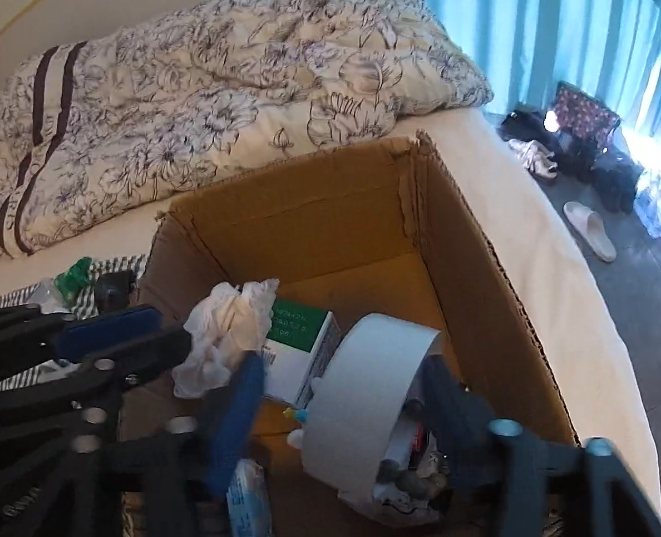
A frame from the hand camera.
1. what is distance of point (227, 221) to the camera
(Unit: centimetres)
approx. 28.5 centimetres
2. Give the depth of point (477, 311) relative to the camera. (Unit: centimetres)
approx. 20.9 centimetres
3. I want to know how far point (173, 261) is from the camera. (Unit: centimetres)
approx. 25.4 centimetres
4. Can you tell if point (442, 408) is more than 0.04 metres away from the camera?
yes
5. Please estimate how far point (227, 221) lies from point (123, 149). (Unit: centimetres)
approx. 40.1 centimetres
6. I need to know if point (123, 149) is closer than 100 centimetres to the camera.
yes
